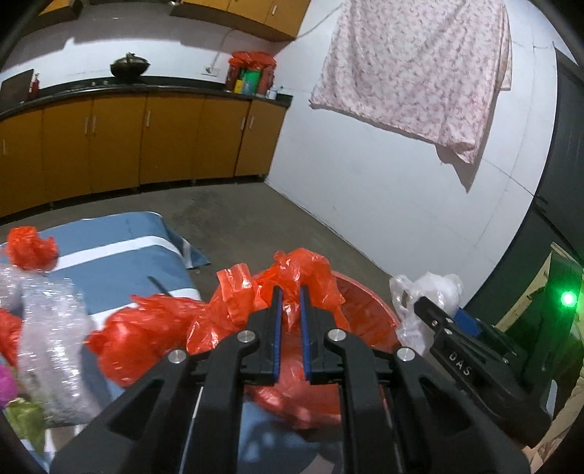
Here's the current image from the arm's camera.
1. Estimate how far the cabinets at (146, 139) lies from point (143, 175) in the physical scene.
0.26 m
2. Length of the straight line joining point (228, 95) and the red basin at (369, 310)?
1.61 m
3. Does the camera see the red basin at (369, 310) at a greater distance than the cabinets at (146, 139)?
nope
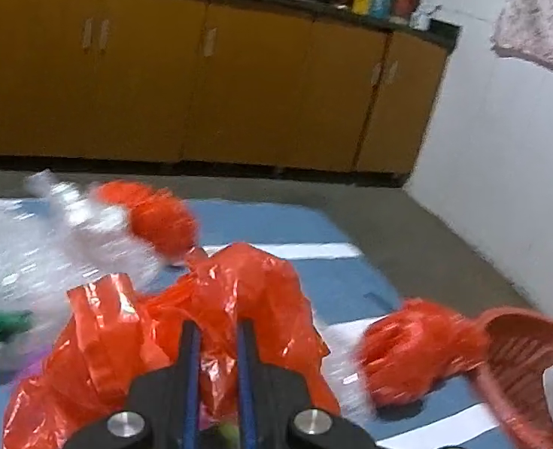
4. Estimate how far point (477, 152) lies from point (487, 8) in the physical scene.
0.65 m
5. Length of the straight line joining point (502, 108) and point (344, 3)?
0.94 m
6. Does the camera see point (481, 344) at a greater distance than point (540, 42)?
nope
